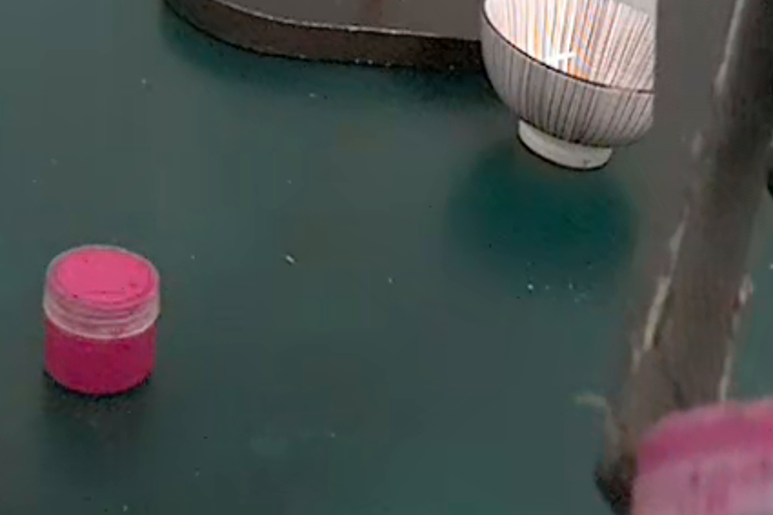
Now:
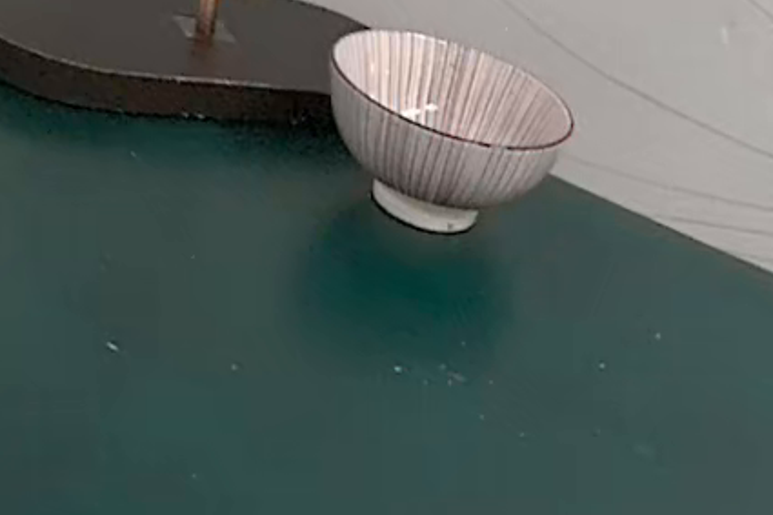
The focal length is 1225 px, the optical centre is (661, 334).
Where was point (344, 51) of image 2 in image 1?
[496, 3]
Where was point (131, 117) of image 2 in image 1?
[312, 62]
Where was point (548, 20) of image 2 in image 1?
out of view
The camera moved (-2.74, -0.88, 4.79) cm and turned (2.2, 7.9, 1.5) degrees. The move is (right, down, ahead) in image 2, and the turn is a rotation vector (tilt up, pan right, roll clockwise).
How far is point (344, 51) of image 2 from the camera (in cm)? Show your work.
Same point in image 1: (496, 3)
Lens distortion: small, but non-square pixels can throw off triangulation
Depth by eye: about 55.2 cm
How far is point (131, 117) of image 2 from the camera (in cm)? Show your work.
Same point in image 1: (312, 62)
Lens distortion: small, but non-square pixels can throw off triangulation
Depth by eye: about 54.7 cm
